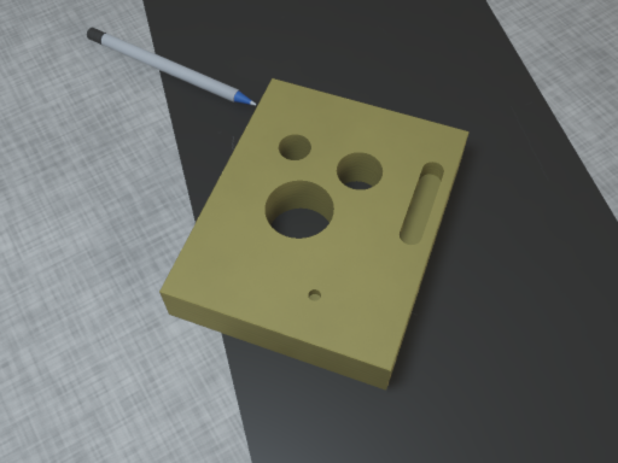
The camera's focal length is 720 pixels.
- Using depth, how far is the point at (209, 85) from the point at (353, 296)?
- ~18.0 cm.
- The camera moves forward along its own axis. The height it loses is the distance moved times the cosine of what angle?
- ~31 deg.
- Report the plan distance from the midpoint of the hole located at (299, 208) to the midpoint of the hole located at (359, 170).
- ~4.1 cm.
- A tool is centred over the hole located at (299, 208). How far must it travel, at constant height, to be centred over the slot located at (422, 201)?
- ~6.5 cm.
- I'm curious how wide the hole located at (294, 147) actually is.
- ~1.8 cm.
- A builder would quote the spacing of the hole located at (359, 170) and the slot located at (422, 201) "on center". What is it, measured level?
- ~3.8 cm.
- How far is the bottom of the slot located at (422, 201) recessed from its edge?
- ~1.2 cm.
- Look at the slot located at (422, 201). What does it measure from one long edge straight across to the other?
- ~1.2 cm.
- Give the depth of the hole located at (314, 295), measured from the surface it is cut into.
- ~0.5 cm.
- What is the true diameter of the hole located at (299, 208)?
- ~3.7 cm.
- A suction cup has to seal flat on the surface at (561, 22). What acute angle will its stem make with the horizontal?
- ~90 deg.
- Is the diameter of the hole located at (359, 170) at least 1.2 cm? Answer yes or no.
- Yes.
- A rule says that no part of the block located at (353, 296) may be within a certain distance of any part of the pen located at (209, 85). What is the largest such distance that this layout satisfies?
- ~1.0 cm.
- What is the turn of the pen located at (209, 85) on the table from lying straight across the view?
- ~29 deg.
